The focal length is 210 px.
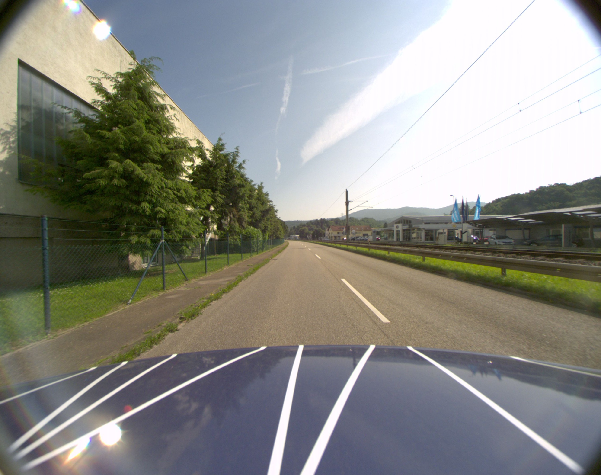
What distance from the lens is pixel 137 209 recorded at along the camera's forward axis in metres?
7.10

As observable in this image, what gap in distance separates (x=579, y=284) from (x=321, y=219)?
202 ft

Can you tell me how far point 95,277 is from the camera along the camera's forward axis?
28.1 ft

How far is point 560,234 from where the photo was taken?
2454 centimetres

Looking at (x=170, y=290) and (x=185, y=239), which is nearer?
(x=170, y=290)

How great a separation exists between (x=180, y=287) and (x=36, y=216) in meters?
5.47

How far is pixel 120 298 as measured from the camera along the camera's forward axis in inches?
217

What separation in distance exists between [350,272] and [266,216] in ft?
59.1

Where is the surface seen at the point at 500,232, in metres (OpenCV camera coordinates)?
(29.82, -1.03, 31.74)

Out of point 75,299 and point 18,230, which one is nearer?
point 75,299

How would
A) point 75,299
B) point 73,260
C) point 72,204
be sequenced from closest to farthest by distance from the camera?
1. point 75,299
2. point 72,204
3. point 73,260

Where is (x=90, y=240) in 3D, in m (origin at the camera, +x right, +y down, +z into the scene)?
(-8.89, 0.01, 8.86)

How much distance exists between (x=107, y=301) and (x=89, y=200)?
3955 millimetres

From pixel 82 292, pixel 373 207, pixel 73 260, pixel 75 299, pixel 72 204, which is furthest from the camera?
pixel 373 207

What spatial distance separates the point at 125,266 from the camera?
8.90 m

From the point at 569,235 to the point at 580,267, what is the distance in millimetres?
21431

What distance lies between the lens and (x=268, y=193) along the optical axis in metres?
36.9

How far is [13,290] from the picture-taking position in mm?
6537

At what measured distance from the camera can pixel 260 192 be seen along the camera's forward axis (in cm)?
3410

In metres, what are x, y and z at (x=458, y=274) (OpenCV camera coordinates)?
(5.43, 1.21, 7.32)

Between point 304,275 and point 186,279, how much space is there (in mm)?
4679

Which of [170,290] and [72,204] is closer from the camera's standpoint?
[170,290]

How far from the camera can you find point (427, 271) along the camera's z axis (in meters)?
8.76
